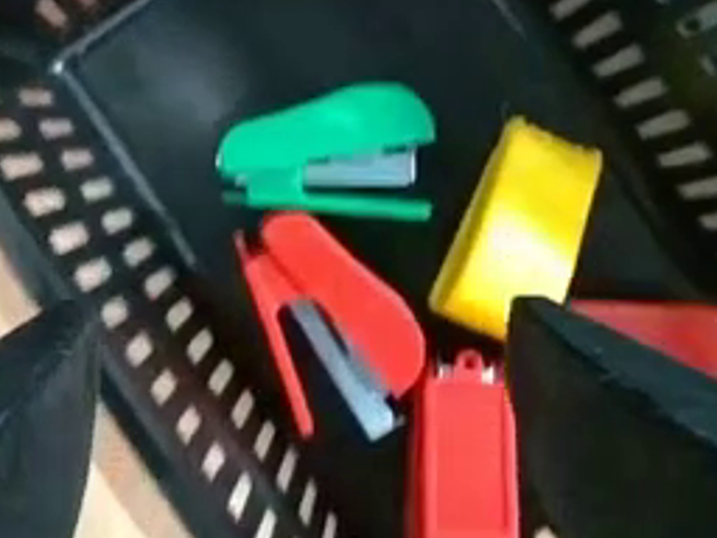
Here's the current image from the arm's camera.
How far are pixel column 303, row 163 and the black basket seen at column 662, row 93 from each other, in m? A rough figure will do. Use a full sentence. Measured in 3D, the distance from pixel column 303, row 163 to the black basket seen at column 662, row 93 is 0.06 metres.
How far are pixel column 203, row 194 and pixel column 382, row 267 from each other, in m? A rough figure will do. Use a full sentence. Measured in 3D, the distance from pixel column 203, row 194 to pixel column 382, row 267 is 0.04 metres.
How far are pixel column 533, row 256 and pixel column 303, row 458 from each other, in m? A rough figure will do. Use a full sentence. Measured in 3D, the distance from pixel column 533, row 256 to pixel column 303, row 458 is 0.06 metres.
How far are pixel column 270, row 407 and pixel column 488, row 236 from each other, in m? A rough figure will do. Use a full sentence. Measured in 3D, the distance from pixel column 270, row 407 to pixel column 488, row 236 is 0.05 metres.
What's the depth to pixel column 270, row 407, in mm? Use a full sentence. Relative to the camera, pixel column 270, row 407 sits at a depth of 176 millimetres.
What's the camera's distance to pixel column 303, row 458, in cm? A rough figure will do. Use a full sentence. The range from the camera to pixel column 303, row 458 is 18 centimetres.
